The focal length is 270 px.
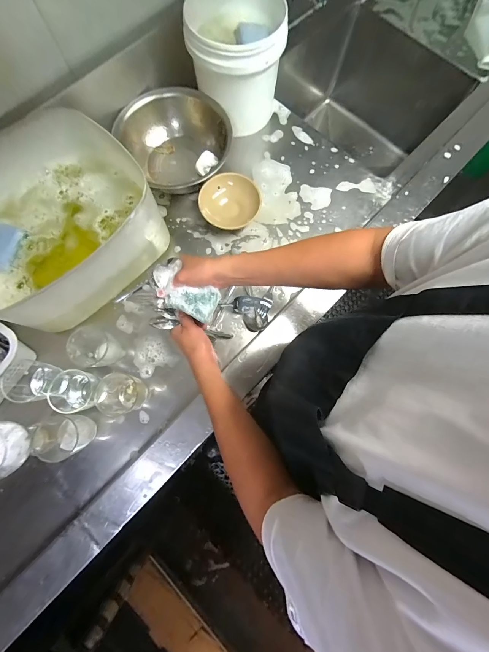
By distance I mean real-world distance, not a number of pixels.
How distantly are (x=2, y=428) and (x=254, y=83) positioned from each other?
35.06 inches

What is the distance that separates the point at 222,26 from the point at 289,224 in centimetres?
46.7

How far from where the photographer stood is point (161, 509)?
4.207 ft

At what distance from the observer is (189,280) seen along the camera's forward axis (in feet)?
1.581

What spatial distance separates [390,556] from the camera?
0.562ft

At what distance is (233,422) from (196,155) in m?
0.670

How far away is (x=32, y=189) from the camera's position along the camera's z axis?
1.862 ft

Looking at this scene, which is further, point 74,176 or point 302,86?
point 302,86

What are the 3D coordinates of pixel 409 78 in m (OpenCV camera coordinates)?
(0.535, -0.801, 0.873)

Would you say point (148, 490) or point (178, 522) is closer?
point (148, 490)

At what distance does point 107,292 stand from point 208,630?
41.26 inches

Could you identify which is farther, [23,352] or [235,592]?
[235,592]

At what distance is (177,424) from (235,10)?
93.1 centimetres

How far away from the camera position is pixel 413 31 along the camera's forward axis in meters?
0.841

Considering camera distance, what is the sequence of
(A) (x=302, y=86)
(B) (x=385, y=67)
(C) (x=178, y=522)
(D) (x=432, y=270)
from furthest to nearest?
(C) (x=178, y=522) > (A) (x=302, y=86) > (B) (x=385, y=67) > (D) (x=432, y=270)

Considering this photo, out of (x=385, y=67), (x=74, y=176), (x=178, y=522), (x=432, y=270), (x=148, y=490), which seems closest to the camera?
(x=432, y=270)

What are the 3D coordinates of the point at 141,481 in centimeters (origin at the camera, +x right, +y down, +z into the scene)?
(-20.0, 30.2, 52.2)

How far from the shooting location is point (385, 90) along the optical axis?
93.5cm

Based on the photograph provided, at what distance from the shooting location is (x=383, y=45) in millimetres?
833

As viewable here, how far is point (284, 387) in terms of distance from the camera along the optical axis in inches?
13.40

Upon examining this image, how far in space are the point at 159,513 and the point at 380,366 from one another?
55.43 inches

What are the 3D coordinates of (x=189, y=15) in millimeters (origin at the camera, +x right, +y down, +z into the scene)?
(-118, -674, 585)

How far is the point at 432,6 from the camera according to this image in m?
0.870
